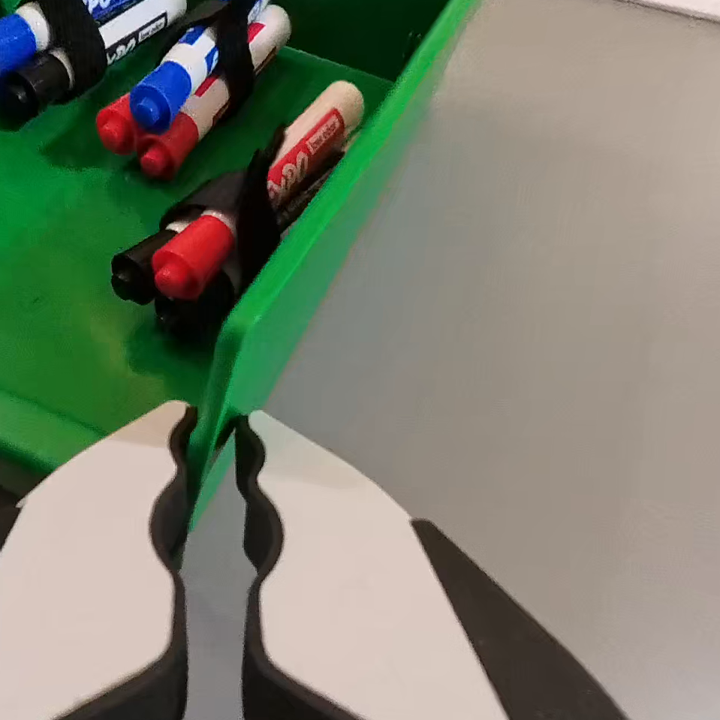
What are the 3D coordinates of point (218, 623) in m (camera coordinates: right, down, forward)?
(-0.042, 0.078, 0.164)

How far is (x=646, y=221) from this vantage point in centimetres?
32.4

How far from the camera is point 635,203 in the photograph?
1.083 ft

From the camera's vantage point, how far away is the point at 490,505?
0.213m

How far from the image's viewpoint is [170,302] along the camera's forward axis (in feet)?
0.667

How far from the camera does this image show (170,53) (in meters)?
0.254

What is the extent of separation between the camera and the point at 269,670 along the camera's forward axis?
66mm

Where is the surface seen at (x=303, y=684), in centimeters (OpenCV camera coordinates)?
(-0.7, 3.7, 6.5)

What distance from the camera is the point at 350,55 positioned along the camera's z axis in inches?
12.73

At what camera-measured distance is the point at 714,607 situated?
0.212 m

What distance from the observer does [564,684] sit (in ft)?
0.241
